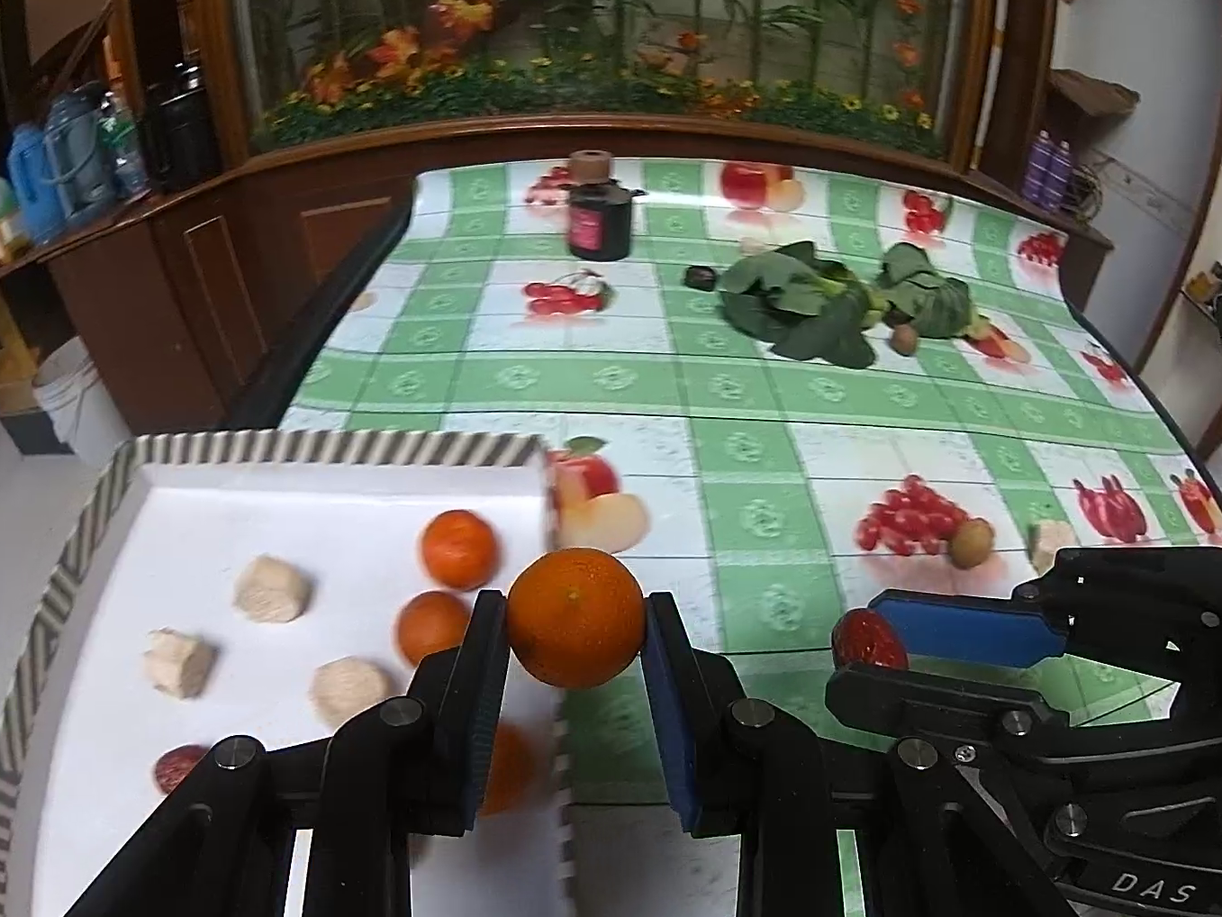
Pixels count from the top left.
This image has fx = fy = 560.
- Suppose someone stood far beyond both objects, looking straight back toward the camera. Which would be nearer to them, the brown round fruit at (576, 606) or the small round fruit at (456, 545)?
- The small round fruit
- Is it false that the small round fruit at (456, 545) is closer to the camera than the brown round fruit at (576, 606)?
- Yes
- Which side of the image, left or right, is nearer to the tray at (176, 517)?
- Left
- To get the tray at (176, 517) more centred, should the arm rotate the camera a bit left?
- Yes
